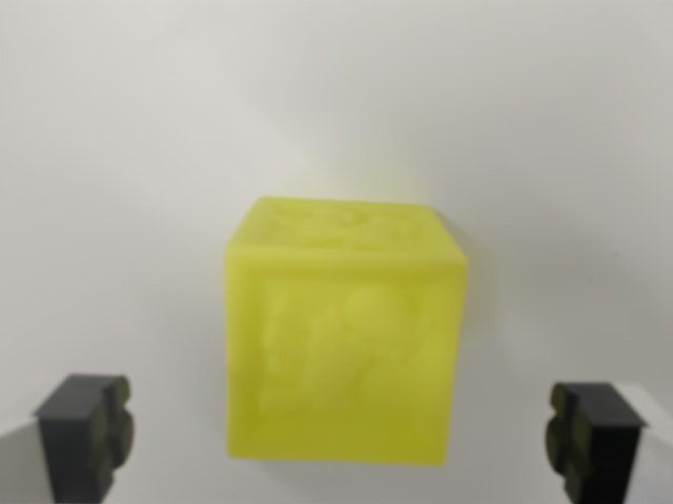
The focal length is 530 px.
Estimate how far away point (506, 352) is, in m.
0.178
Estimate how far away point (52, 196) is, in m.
0.162
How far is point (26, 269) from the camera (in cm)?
16.8
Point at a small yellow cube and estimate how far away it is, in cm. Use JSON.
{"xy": [347, 289], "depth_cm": 12.1}
